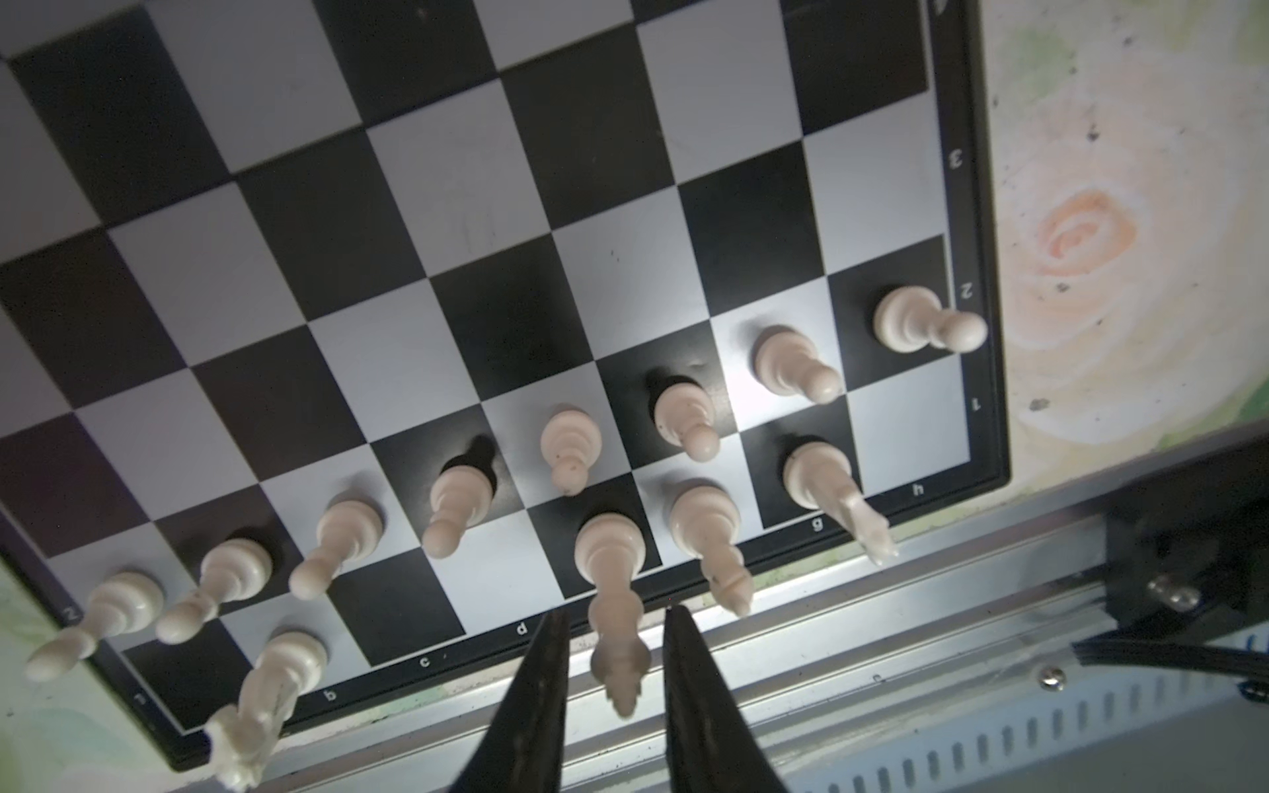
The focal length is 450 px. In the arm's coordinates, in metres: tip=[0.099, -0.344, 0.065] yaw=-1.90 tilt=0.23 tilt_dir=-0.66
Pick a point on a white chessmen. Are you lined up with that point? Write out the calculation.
White chessmen: pixel (914, 323)
Where the gripper would land: (615, 639)
Gap right in the picture ≈ 0.077 m
Gap up in the picture ≈ 0.058 m
Picture right, in the arm's axes = (cos(yaw), sin(yaw)) = (cos(-1.90), sin(-1.90)) = (-0.323, -0.946)
Picture up, in the arm's axes = (-sin(yaw), cos(yaw)) = (0.946, -0.323)
Move = gap right × picture right + gap up × picture up = 0.077 × (-0.323, -0.946) + 0.058 × (0.946, -0.323) = (0.030, -0.092) m
Goal = tip + move = (0.099, -0.344) + (0.030, -0.092) = (0.129, -0.436) m
Distance to move = √(0.030² + (-0.092)²) = 0.097 m
Lined up (within 0.02 m)? 0.097 ≥ 0.02, so no
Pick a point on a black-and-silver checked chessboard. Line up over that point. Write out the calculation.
Black-and-silver checked chessboard: pixel (367, 229)
Where the gripper would land: (615, 639)
Gap right in the picture ≈ -0.055 m
Gap up in the picture ≈ 0.078 m
Picture right, in the arm's axes = (cos(yaw), sin(yaw)) = (cos(-1.90), sin(-1.90)) = (-0.323, -0.946)
Picture up, in the arm's axes = (-sin(yaw), cos(yaw)) = (0.946, -0.323)
Move = gap right × picture right + gap up × picture up = -0.055 × (-0.323, -0.946) + 0.078 × (0.946, -0.323) = (0.092, 0.027) m
Goal = tip + move = (0.099, -0.344) + (0.092, 0.027) = (0.191, -0.317) m
Distance to move = √(0.092² + 0.027²) = 0.096 m
Lined up before the move (within 0.02 m)? 0.096 ≥ 0.02, so no
